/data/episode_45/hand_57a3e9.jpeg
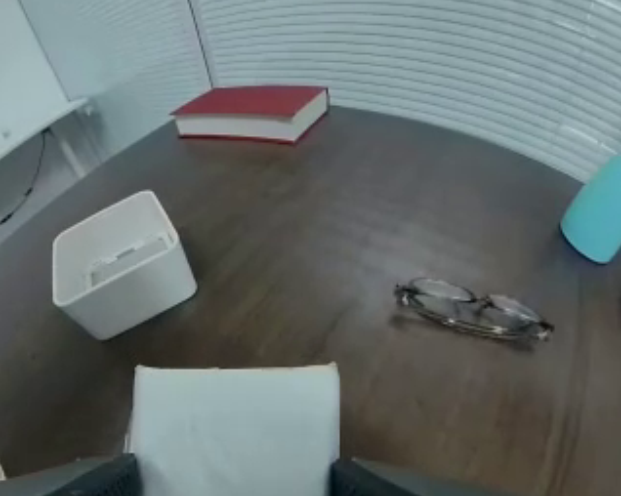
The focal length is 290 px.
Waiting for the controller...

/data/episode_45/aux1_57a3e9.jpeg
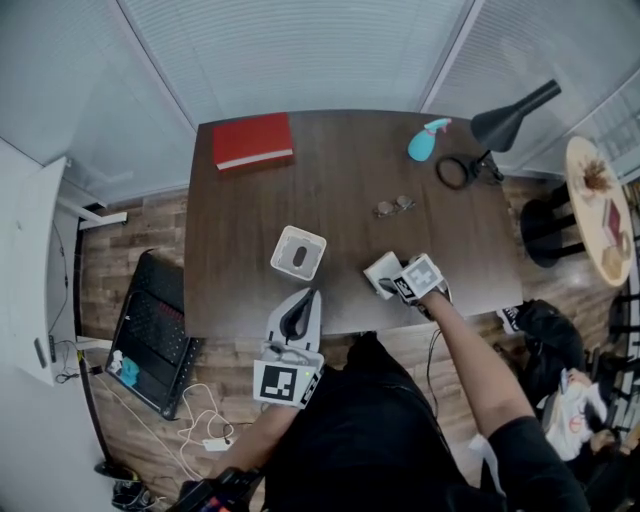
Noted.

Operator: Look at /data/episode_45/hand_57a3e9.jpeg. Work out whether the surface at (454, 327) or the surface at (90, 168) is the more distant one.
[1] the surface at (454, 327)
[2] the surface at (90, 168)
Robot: [2]
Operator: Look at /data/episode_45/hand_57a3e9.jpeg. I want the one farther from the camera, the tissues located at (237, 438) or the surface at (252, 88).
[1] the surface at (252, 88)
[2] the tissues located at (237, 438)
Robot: [1]
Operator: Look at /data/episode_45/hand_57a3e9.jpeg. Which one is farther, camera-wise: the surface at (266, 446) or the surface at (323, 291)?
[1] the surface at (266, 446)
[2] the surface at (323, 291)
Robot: [2]
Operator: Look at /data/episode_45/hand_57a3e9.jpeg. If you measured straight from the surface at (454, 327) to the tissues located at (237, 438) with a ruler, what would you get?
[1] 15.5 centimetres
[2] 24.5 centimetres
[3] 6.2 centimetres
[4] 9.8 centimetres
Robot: [2]
